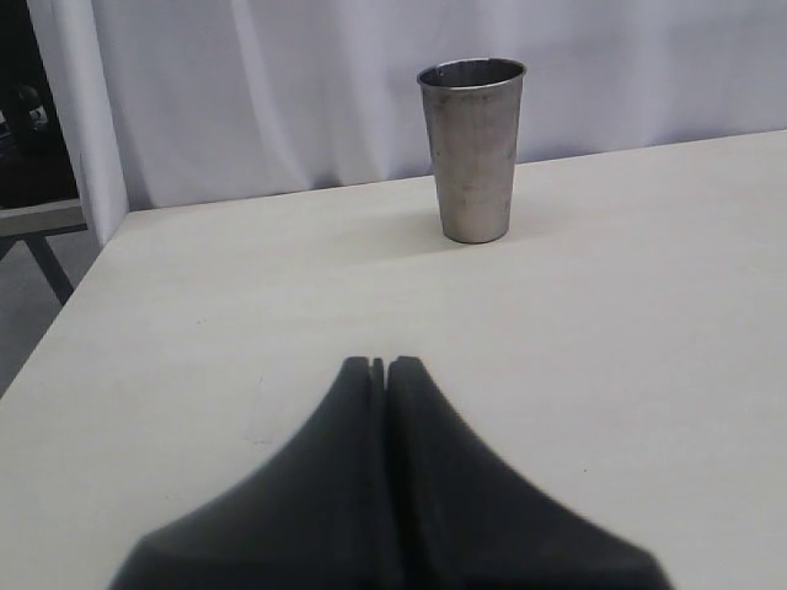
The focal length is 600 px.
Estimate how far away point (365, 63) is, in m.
0.628
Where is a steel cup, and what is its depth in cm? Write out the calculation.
Location: (471, 148)
Opposite edges: (453, 239), (473, 60)
Size in the image = √((473 − 453)² + (239 − 60)²) = 180 px
Real size ≈ 15.7 cm
Distance from the camera = focal length × real size ÷ size in the image = 600 × 15.7 ÷ 180 = 52.3 cm
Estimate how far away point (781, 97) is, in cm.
67.5
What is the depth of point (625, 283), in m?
0.468
